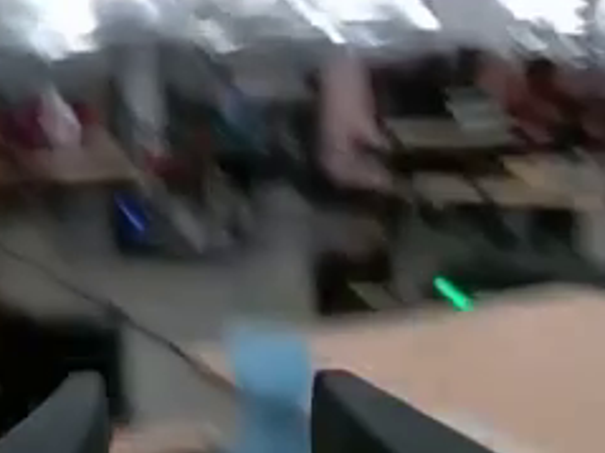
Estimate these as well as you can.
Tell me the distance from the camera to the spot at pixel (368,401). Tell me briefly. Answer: It's about 0.095 metres away.
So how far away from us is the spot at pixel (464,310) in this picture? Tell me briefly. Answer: 1.422 metres, roughly.
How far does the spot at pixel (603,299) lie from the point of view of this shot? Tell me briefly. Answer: Close to 1.468 metres.
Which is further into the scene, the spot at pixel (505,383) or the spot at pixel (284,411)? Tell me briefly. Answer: The spot at pixel (505,383) sits farther back.
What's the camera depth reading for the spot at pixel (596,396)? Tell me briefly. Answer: The spot at pixel (596,396) sits about 1.005 metres away.
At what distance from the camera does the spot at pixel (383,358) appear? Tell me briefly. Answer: Approximately 1.173 metres.
